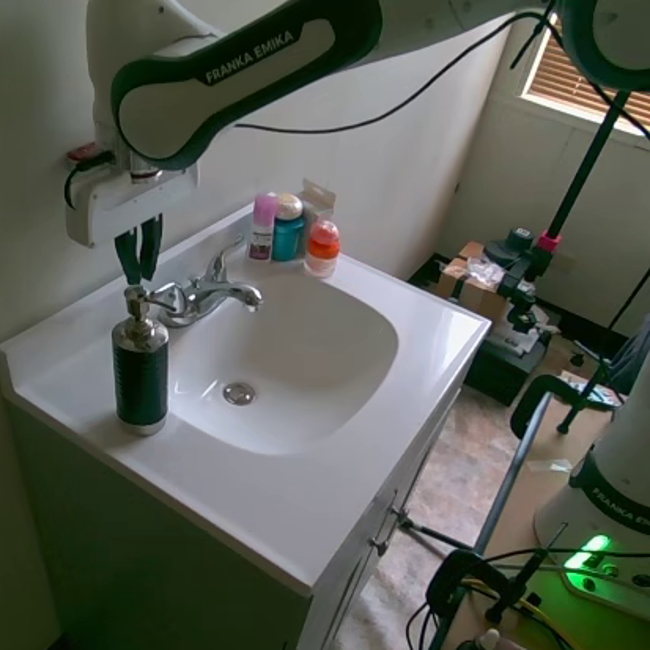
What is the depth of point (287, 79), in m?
0.522
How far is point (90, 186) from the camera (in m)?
0.682
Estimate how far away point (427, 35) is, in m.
0.520
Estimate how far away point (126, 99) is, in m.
0.558
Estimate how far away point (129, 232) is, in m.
0.777
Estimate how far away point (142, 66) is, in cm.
55.0
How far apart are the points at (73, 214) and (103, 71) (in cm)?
15.3
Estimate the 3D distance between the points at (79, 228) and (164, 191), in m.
0.130
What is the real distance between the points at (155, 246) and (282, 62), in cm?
36.9
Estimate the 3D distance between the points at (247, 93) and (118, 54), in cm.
17.7
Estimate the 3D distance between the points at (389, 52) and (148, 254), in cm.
42.5
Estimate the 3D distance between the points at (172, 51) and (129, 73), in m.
0.057
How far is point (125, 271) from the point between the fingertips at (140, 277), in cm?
3.1
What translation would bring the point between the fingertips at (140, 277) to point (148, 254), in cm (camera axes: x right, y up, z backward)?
1.4, 2.9, 1.6
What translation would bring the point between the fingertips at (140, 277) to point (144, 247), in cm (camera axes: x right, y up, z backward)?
0.8, 3.7, 1.8
